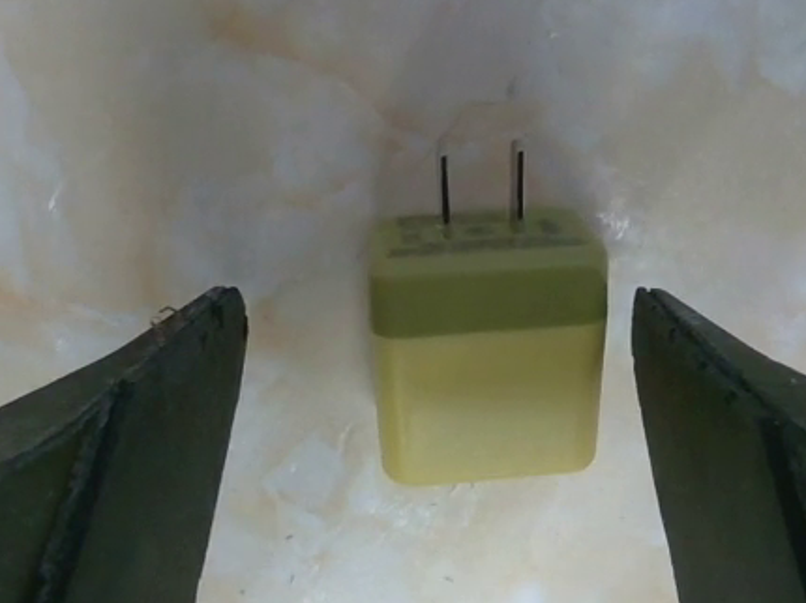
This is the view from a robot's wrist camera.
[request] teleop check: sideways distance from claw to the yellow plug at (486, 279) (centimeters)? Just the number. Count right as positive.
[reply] 0.8
